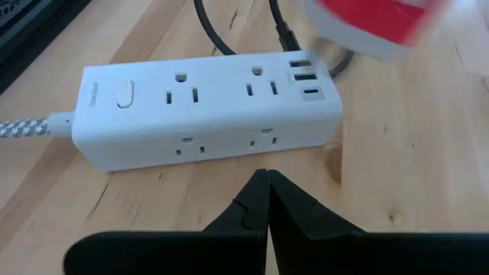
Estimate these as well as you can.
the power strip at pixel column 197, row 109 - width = 2.2 in
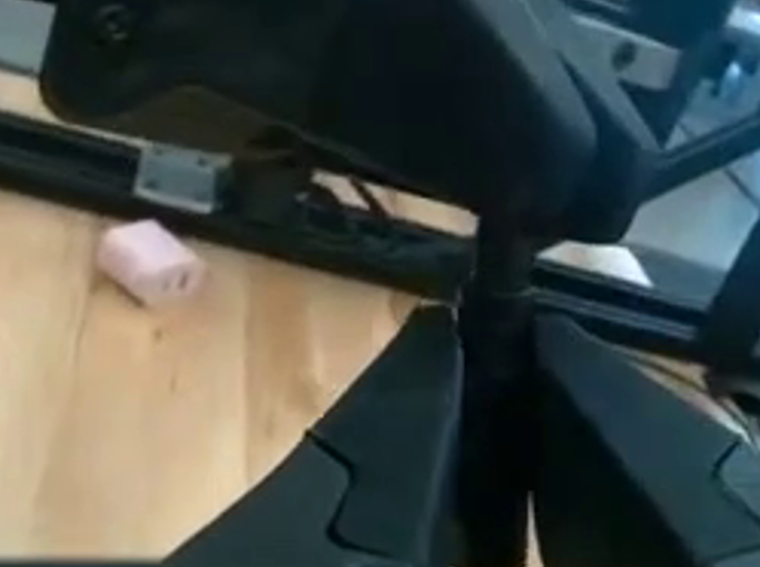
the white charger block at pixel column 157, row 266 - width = 1.6 in
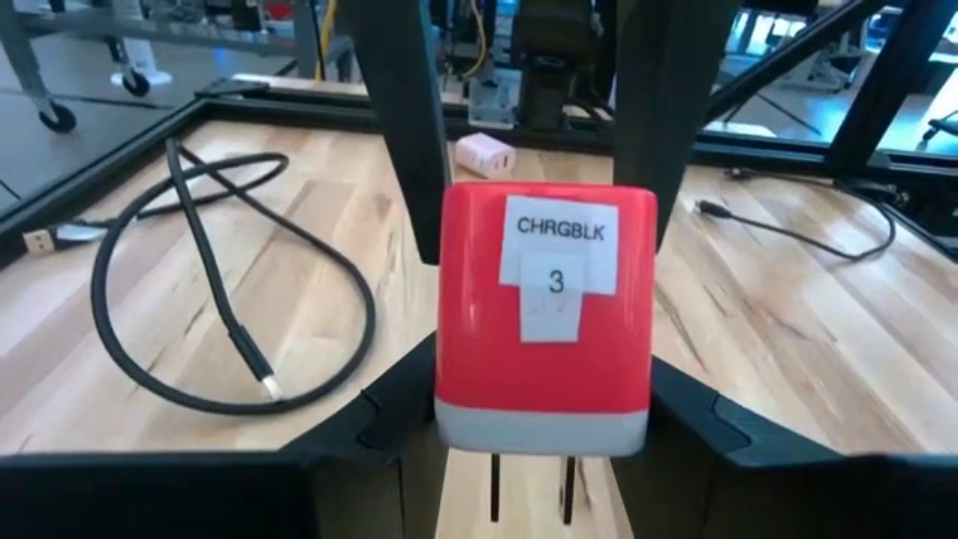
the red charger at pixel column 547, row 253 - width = 1.2 in
